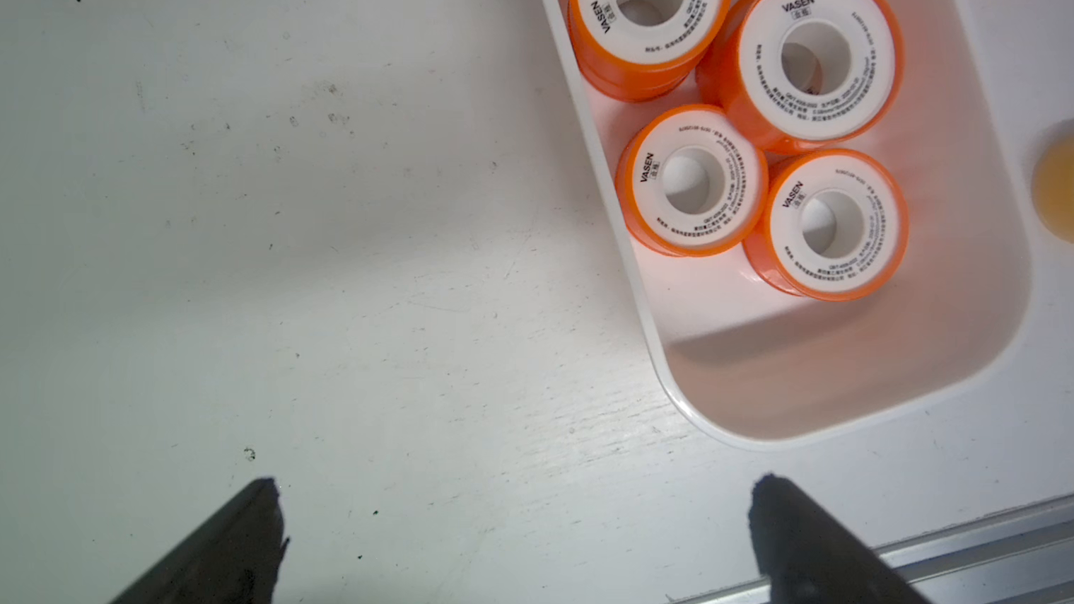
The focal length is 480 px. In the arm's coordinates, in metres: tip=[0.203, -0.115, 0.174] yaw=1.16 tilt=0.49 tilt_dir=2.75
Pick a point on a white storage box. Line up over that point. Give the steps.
White storage box: at (836, 375)
Going straight down, the gripper lands at: (534, 340)
Offset right in the image ≈ 0.144 m
Offset up in the image ≈ -0.009 m
Image right, in the arm's axes = (cos(yaw), sin(yaw)) = (cos(1.16), sin(1.16)) = (0.399, 0.917)
Image up, in the arm's axes = (-sin(yaw), cos(yaw)) = (-0.917, 0.399)
Move = offset right × image right + offset up × image up = 0.144 × (0.399, 0.917) + (-0.009) × (-0.917, 0.399) = (0.066, 0.128) m
New position = tip + move = (0.203, -0.115) + (0.066, 0.128) = (0.269, 0.013) m
Length of the move = √(0.066² + 0.128²) = 0.144 m
Lined up before moving (within 0.02 m)? 0.144 ≥ 0.02, so no
